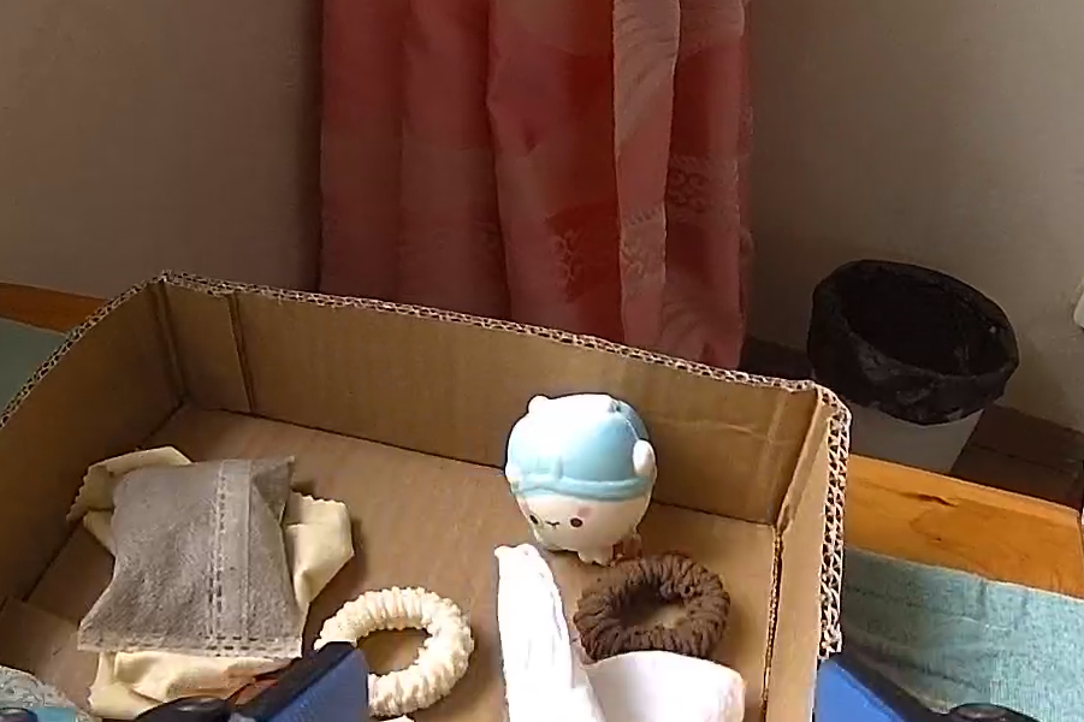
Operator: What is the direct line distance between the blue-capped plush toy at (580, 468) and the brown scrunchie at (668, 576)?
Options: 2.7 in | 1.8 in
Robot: 1.8 in
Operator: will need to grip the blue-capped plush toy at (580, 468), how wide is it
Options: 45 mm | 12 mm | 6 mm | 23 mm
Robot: 45 mm
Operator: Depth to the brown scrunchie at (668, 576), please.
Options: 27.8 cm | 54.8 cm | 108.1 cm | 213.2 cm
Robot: 27.8 cm
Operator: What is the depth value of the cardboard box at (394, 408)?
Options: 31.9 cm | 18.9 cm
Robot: 31.9 cm
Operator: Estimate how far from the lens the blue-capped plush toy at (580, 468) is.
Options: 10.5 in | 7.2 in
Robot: 10.5 in
